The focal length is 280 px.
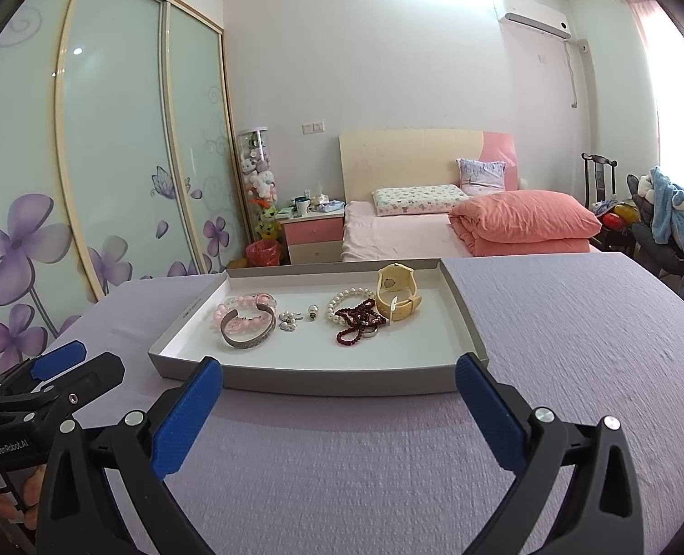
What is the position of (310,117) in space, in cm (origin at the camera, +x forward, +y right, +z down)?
(196.4, -24.8, -126.9)

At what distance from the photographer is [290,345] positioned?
0.291m

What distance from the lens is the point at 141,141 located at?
1032 mm

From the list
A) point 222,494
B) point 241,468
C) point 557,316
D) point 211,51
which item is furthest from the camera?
point 211,51

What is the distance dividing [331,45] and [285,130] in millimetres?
838

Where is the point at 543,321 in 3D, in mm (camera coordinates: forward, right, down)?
(266, 237, 52)

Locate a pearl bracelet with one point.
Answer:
(340, 305)

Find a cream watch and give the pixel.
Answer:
(397, 293)

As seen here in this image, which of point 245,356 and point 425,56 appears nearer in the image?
point 245,356

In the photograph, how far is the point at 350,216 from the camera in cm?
186.9

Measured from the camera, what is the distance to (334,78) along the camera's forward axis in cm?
180.9

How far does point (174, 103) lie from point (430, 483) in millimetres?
1928

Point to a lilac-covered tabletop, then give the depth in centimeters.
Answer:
(340, 459), 16.9 centimeters

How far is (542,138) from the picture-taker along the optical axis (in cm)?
183.9

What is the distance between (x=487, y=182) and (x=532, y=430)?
2.261 m

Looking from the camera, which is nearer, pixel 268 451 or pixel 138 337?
pixel 268 451

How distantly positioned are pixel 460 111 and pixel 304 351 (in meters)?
2.348

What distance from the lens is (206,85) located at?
154.3 cm

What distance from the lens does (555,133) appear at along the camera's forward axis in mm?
1794

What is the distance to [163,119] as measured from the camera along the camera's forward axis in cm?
117.2
